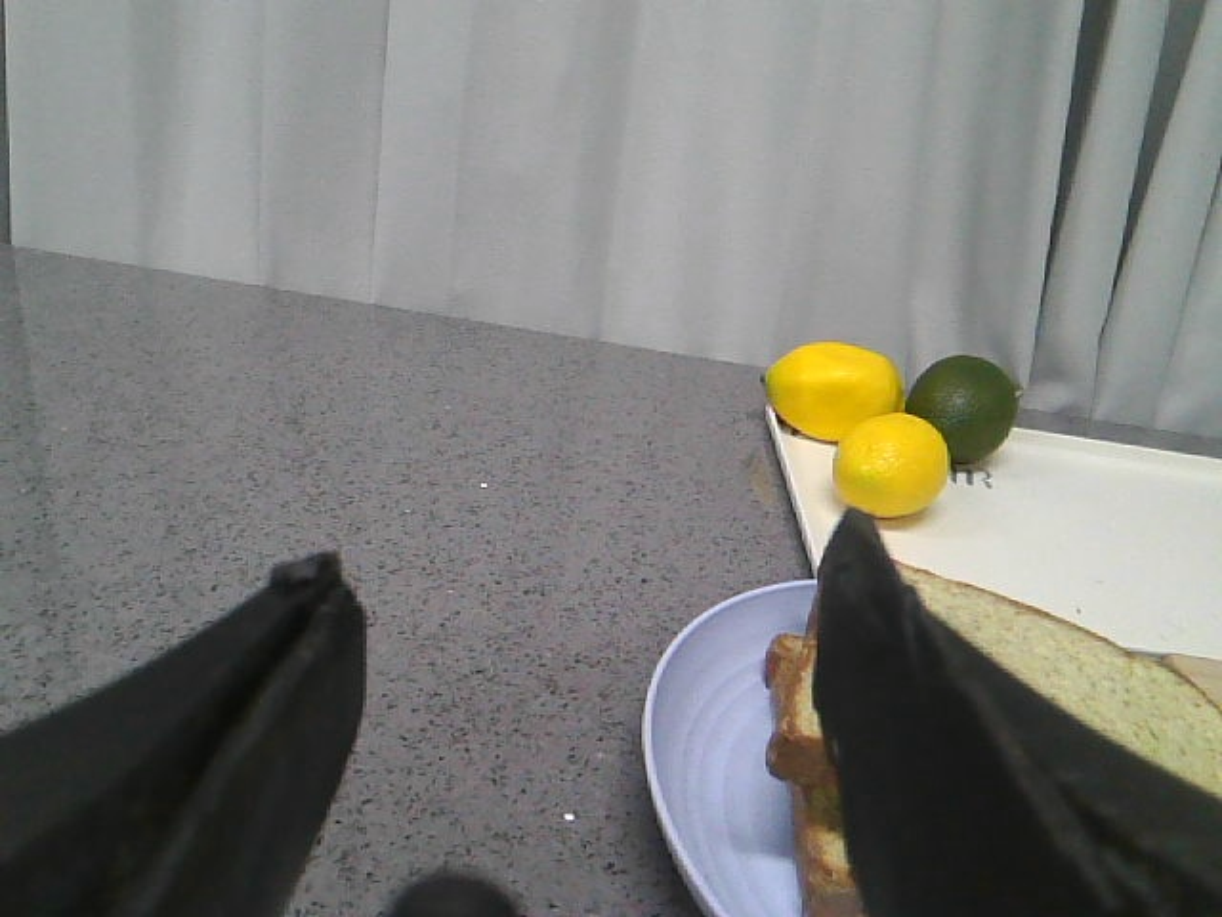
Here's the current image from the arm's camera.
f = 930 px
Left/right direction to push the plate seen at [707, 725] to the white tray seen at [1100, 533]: right.
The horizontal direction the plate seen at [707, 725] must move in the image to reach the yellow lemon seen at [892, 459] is right.
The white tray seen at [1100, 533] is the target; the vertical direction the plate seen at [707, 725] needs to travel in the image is up.
